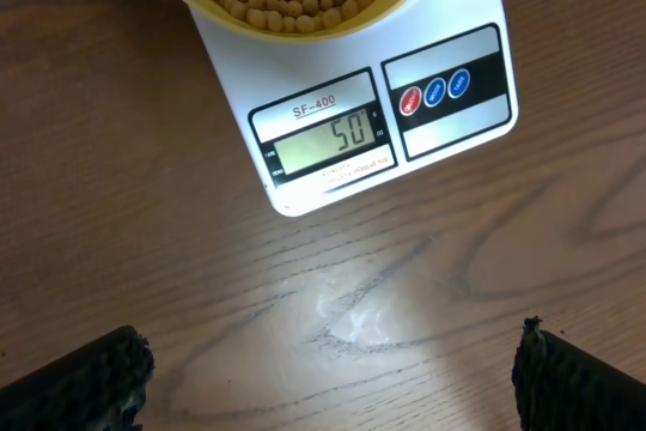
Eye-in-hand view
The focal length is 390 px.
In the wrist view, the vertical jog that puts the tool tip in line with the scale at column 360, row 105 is 3.4 centimetres up.
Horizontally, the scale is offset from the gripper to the right.
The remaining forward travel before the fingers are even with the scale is 13.8 centimetres.
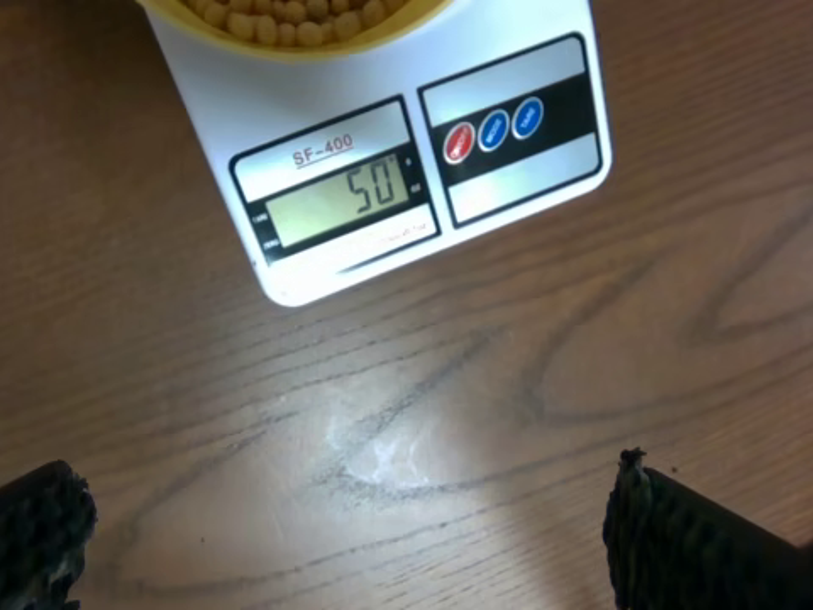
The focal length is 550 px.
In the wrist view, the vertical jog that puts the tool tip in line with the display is 1.8 centimetres up.
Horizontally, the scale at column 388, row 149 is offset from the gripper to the right.
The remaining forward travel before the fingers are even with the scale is 13.8 centimetres.
